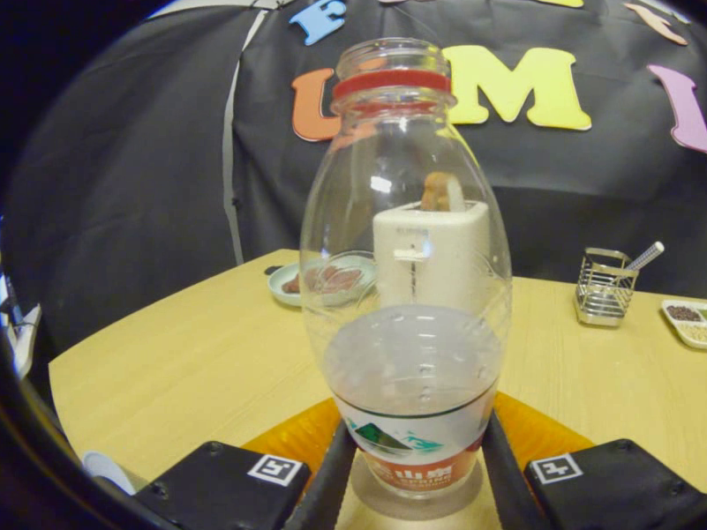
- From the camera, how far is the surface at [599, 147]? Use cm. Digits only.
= 38.6
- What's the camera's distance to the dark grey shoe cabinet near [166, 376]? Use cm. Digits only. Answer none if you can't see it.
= none
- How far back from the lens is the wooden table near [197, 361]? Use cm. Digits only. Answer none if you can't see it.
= 34.0
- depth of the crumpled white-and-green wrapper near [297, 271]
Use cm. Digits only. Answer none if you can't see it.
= none
